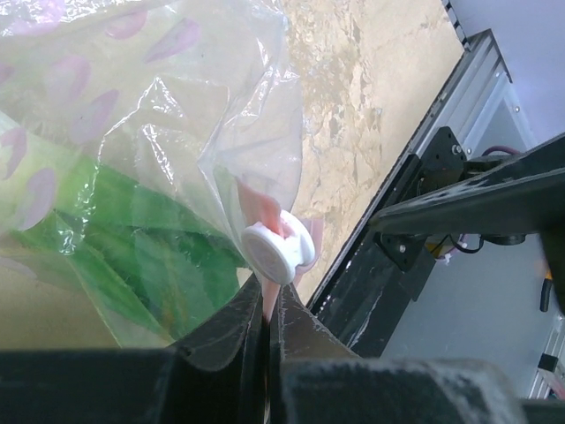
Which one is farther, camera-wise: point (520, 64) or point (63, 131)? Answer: Point (520, 64).
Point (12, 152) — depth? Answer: 25.4 cm.
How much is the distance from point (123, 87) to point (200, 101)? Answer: 6.4 cm.
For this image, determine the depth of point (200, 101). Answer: 33.2 cm.
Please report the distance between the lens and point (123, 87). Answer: 29.6 cm.
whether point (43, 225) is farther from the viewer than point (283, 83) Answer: No.
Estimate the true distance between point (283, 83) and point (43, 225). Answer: 23.7 cm.
